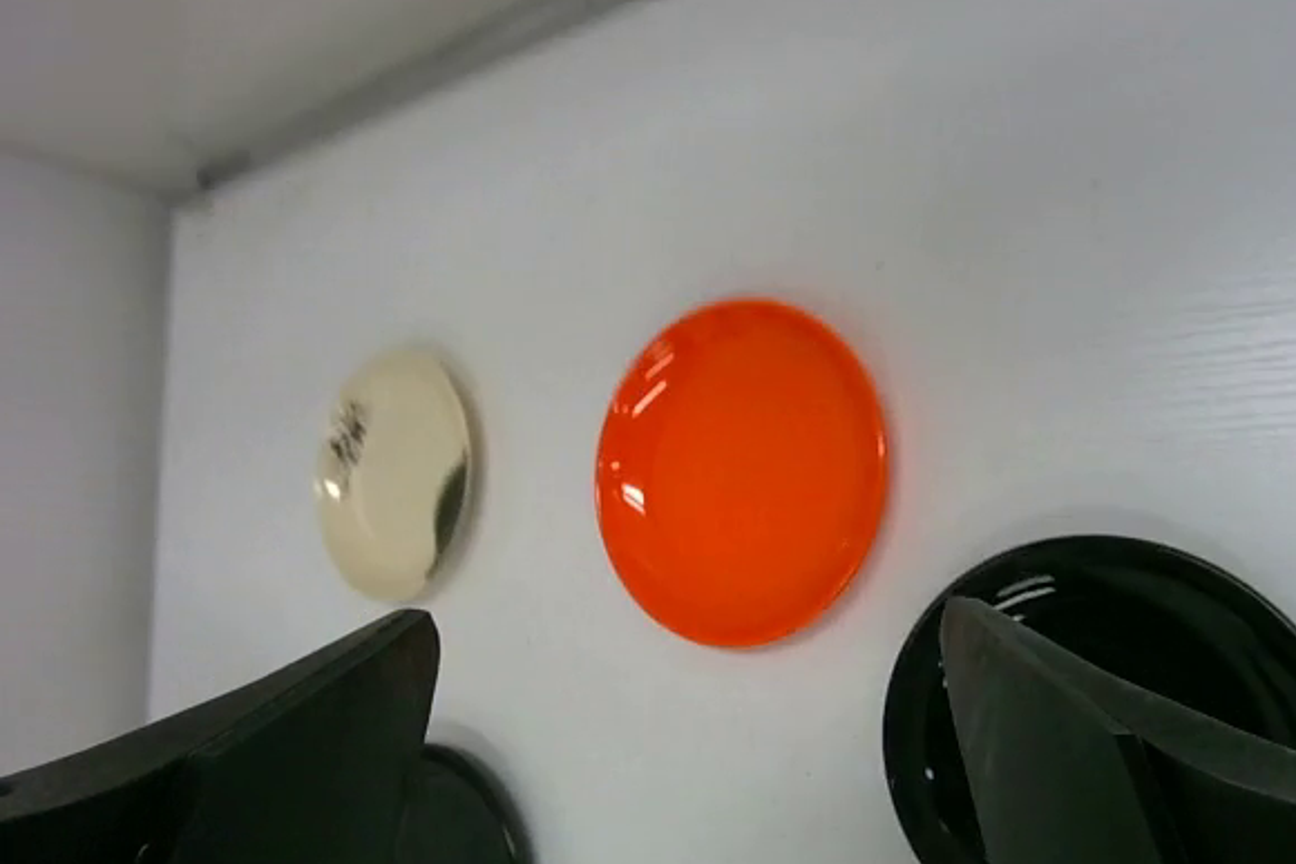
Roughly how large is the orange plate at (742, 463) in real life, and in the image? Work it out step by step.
Real size ≈ 15.0 cm
Opposite edges: (741, 300), (741, 646)
Size in the image = 646 - 300 = 346 px
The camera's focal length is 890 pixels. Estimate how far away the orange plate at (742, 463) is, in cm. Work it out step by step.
Depth = focal length · real size / size in the image = 890 · 15.0 / 346 = 38.6 cm
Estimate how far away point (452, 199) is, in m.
0.523
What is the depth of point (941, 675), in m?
0.323
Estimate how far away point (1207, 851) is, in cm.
6.8
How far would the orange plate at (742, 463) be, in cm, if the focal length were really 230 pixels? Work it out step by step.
Depth = focal length · real size / size in the image = 230 · 15.0 / 346 = 10.0 cm
